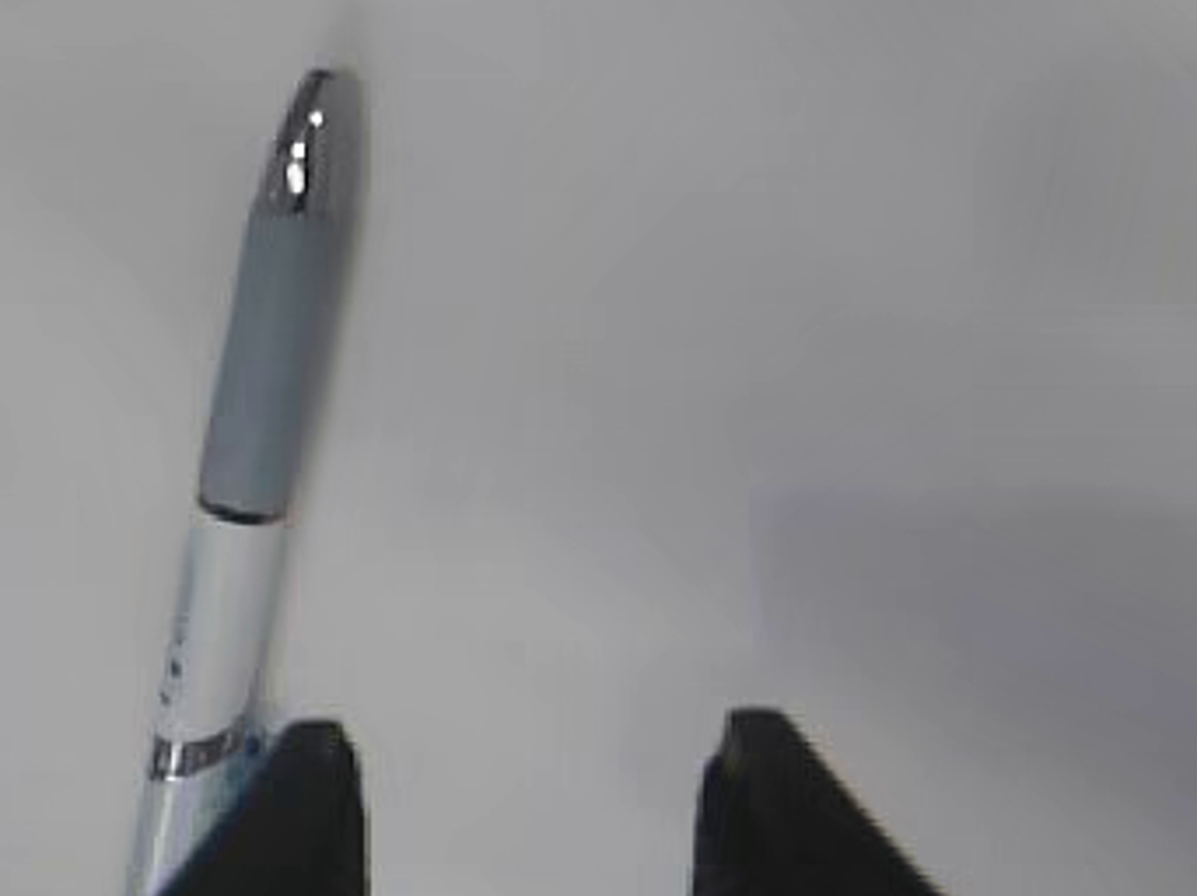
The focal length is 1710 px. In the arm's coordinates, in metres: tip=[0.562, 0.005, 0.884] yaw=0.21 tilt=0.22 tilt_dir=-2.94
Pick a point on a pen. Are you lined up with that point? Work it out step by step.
Pen: at (260, 386)
Where the gripper would land: (667, 309)
Offset right in the image ≈ -0.048 m
Offset up in the image ≈ -0.009 m
Image right, in the arm's axes = (cos(yaw), sin(yaw)) = (cos(0.21), sin(0.21)) = (0.978, 0.208)
Image up, in the arm's axes = (-sin(yaw), cos(yaw)) = (-0.208, 0.978)
Move = offset right * image right + offset up * image up = -0.048 * (0.978, 0.208) + (-0.009) * (-0.208, 0.978) = (-0.045, -0.019) m
Target = tip + move = (0.562, 0.005) + (-0.045, -0.019) = (0.517, -0.014) m
Distance to move = sqrt((-0.045)^2 + (-0.019)^2) = 0.049 m
Lined up (within 0.02 m)? 0.049 >= 0.02, so no
